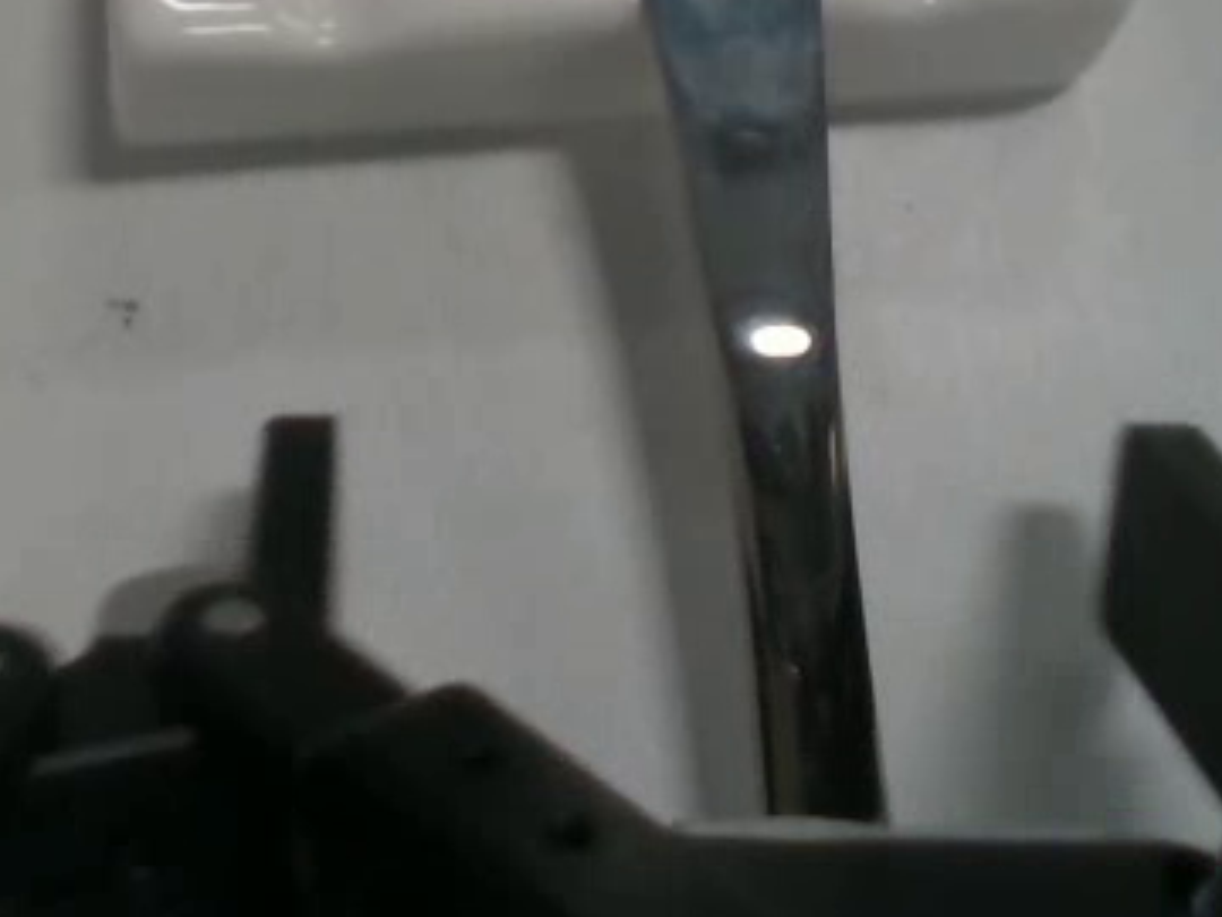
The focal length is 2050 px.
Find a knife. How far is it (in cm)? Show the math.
Position in the image: (758, 123)
Edges: (671, 91), (823, 78)
Apparent size = √((823 − 671)² + (91 − 78)²) = 153 px
Actual size ≈ 1.5 cm
Distance from the camera = focal length × actual size ÷ apparent size = 2050 × 1.5 ÷ 153 = 20.1 cm
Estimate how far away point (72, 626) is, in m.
0.204
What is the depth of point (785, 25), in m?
0.205
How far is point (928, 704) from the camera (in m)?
0.203
